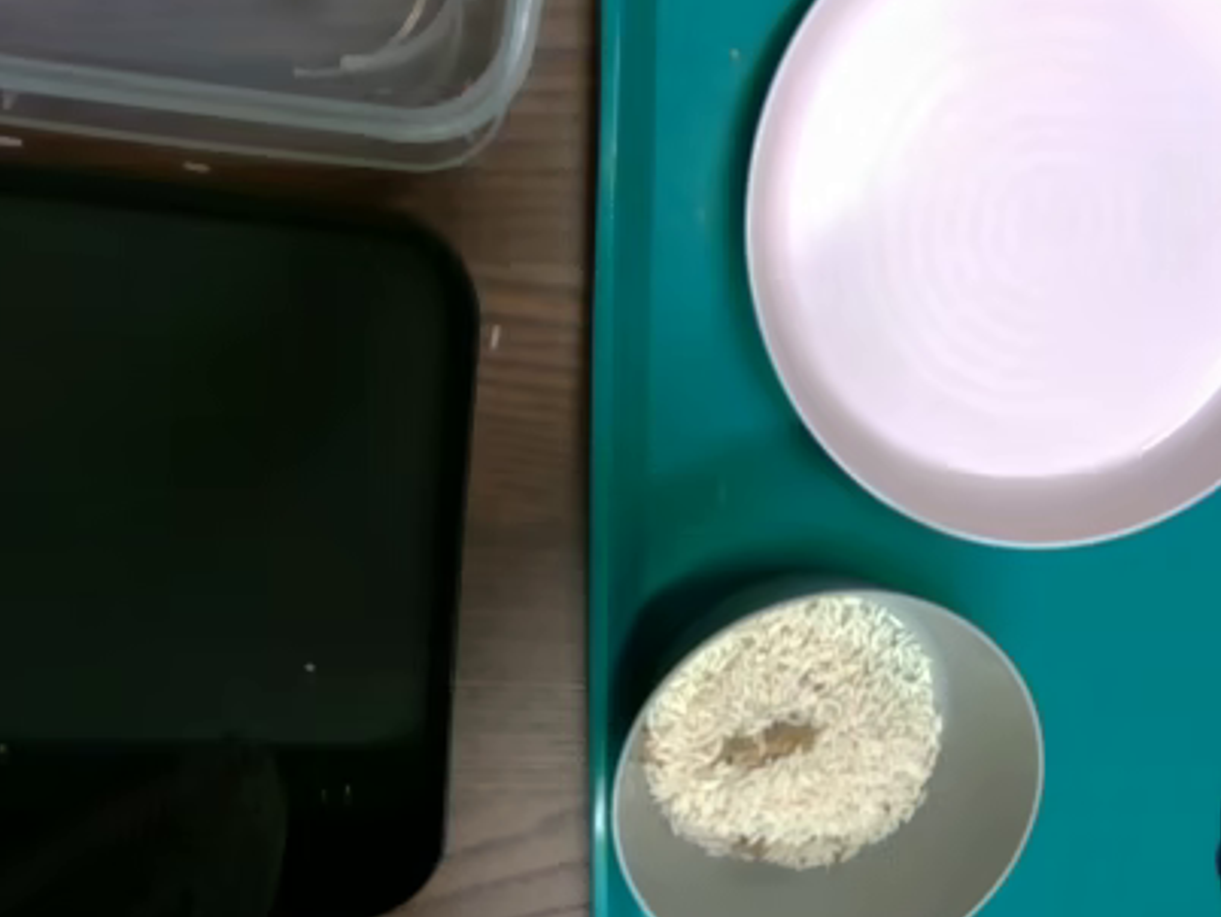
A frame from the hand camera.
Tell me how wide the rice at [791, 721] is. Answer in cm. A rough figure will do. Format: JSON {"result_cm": 9}
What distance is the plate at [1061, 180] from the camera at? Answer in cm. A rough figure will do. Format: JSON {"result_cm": 28}
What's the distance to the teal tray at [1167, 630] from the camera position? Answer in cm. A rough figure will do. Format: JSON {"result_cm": 33}
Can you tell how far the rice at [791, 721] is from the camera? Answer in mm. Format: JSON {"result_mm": 291}
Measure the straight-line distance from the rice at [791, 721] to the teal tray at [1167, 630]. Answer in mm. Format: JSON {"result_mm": 136}
